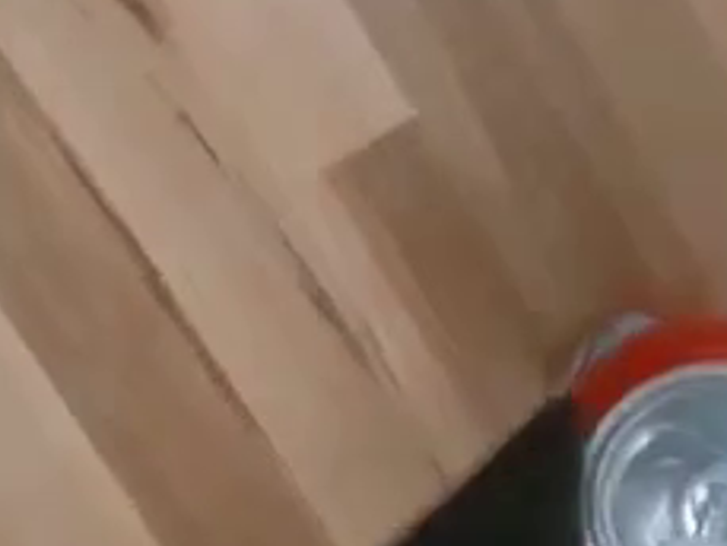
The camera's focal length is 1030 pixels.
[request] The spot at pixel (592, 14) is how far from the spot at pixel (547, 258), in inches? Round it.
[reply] 3in
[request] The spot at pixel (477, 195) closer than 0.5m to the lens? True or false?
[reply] true
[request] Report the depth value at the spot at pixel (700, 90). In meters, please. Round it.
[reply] 0.29m
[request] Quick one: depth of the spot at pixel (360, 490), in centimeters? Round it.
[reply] 32cm
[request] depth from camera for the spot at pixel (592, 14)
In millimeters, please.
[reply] 298mm
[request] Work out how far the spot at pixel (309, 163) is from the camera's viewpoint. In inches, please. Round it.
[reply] 12in
